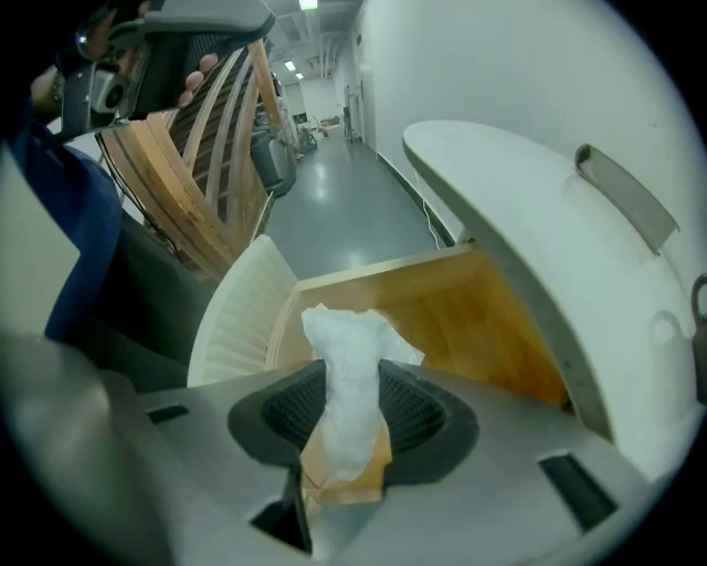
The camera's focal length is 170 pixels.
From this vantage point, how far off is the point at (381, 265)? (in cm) 19.7 cm
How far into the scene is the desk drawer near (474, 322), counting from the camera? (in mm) 232 mm
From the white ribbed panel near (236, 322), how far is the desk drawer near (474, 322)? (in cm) 31.6 cm
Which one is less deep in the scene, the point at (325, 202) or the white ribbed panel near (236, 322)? the white ribbed panel near (236, 322)
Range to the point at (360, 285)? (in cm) 20.7 cm
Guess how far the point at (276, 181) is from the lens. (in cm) 144.9 cm
